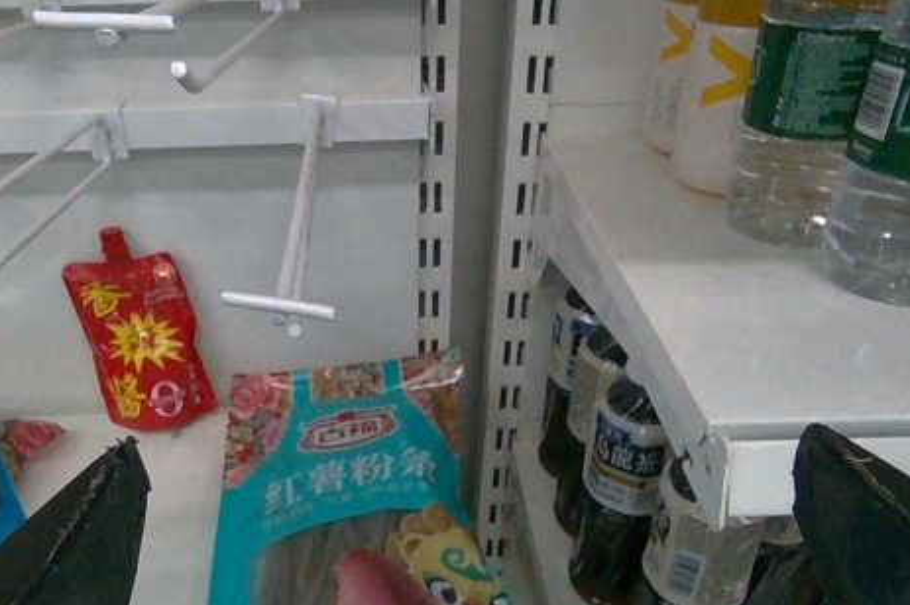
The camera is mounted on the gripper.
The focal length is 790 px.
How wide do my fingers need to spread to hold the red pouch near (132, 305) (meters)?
0.085
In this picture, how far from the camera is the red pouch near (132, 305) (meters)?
0.626
